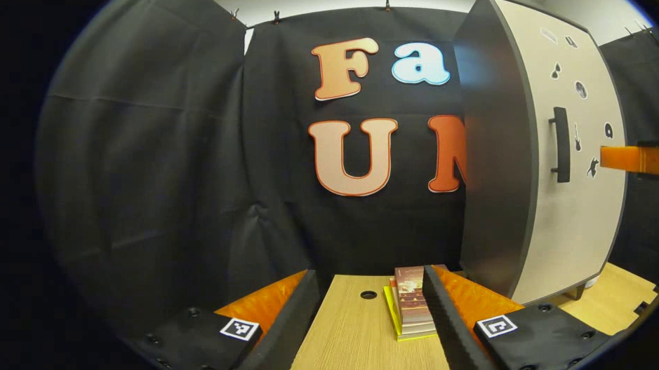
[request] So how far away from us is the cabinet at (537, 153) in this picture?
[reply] 25.1cm
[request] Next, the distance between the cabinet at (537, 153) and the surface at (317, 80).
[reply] 82.3cm
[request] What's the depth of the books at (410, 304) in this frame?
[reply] 45.4cm
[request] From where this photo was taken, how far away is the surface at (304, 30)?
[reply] 82.1cm
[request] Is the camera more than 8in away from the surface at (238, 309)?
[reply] nope
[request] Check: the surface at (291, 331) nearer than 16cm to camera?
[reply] yep
